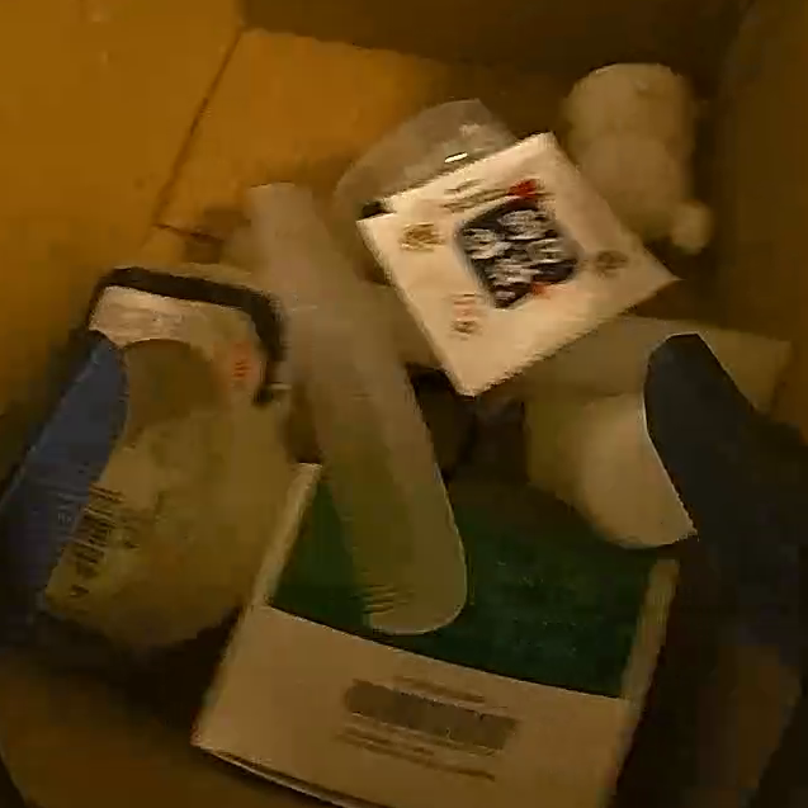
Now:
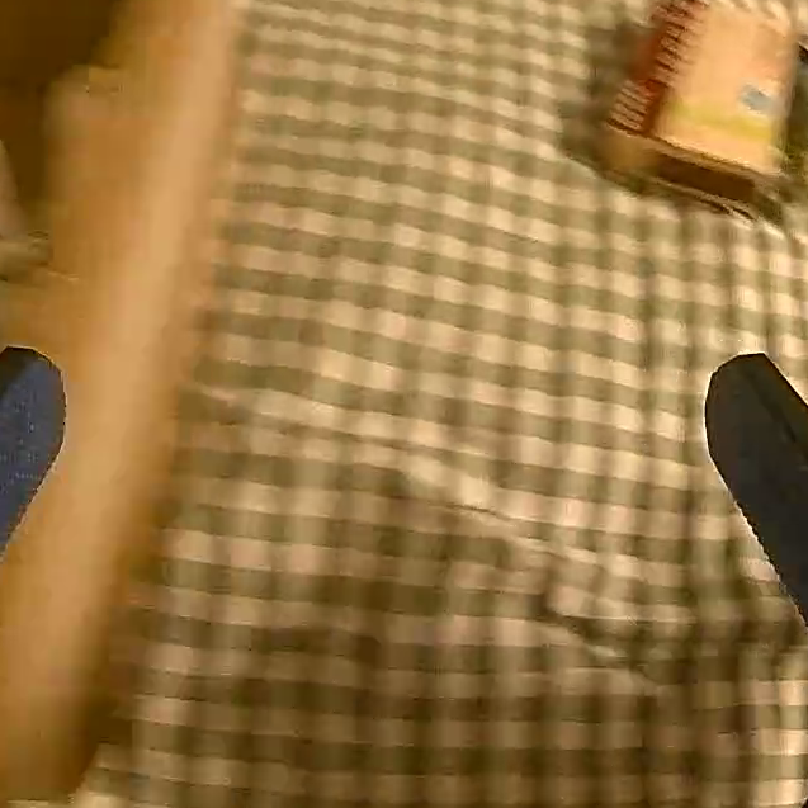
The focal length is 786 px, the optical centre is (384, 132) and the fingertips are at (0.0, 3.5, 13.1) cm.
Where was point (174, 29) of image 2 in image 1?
out of view
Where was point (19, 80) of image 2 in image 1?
[495, 60]
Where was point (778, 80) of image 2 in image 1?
out of view
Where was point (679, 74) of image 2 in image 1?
out of view
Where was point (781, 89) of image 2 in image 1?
out of view
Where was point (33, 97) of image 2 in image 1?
[543, 86]
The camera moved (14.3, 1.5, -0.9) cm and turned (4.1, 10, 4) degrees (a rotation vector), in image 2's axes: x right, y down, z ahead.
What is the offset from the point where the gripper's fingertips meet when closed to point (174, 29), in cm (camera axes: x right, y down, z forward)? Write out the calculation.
Match in image 1: out of view, so can't triangulate
Depth by eye ~ 18.7 cm
Right of the camera ~ -5.2 cm
Down from the camera ~ -2.5 cm
Offset = (right, down, depth) - fingertips = (-5.2, -2.5, 18.7) - (0.0, 3.5, 13.1) = (-5.2, -6.0, 5.6) cm
If I closed now, would that point be between the fingertips? no
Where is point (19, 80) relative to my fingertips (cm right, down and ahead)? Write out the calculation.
Match in image 1: (495, 60)
Lens distortion: too large to triangulate
Depth by eye ~ 31.8 cm
Right of the camera ~ -16.0 cm
Down from the camera ~ -2.3 cm
Offset = (right, down, depth) - fingertips = (-16.0, -2.3, 31.8) - (0.0, 3.5, 13.1) = (-16.0, -5.8, 18.7) cm
If I closed now, would that point be between the fingertips? no
